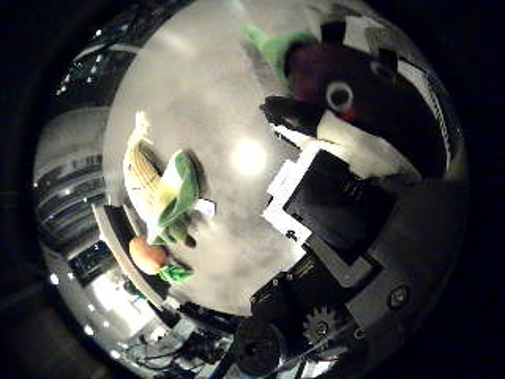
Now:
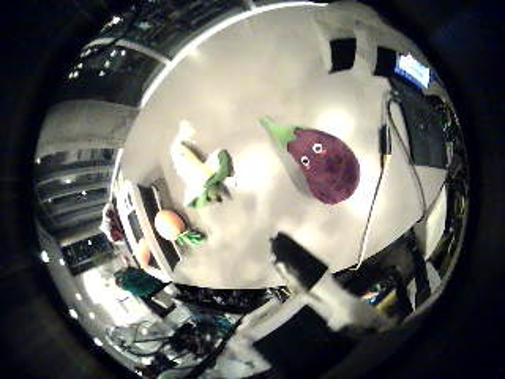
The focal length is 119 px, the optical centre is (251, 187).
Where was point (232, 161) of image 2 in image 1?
[202, 169]
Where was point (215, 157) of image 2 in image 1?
[173, 165]
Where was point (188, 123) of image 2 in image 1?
[143, 114]
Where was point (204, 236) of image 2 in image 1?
[189, 269]
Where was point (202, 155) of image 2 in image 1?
[161, 162]
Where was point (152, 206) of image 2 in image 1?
[125, 229]
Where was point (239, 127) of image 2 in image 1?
[210, 103]
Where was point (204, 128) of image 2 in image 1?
[160, 117]
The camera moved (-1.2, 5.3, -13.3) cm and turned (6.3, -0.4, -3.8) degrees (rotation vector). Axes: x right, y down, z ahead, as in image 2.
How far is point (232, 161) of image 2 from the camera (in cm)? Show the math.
Same point in image 1: (202, 169)
Lens distortion: small
Without the rotation = (202, 169) rotated by (-6.3, 0.4, 3.8) degrees = (204, 179)
Shift in x = 204 - 232 = -28 px
Pixels from centre = 204 - 251 = -47 px
Depth = (focal length * move right - pixels from centre * move ahead) / shift = (119 * (-1.2) - (-47) * (-13.3)) / (-28) = (-142.8 - 625.1) / (-28) = -767.9 / (-28) = 27.4 cm
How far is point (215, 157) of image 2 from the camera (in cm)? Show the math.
Same point in image 1: (173, 165)
Lens distortion: too large to triangulate
Estimated depth ≈ 27.0 cm
